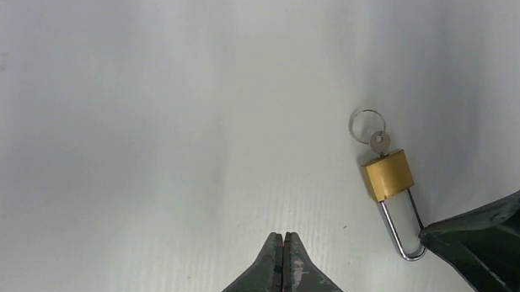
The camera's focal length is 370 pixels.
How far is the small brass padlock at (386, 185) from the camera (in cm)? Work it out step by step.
Physical size ~ 3.1 cm
Edge pixels: (368, 191), (412, 178)
Apparent size = sqrt((412 - 368)**2 + (191 - 178)**2) = 46 px
Distance from the camera = focal length * physical size / apparent size = 370 * 3.1 / 46 = 24.9 cm
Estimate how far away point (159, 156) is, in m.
0.217
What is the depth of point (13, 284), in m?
0.204
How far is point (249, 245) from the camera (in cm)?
23.3
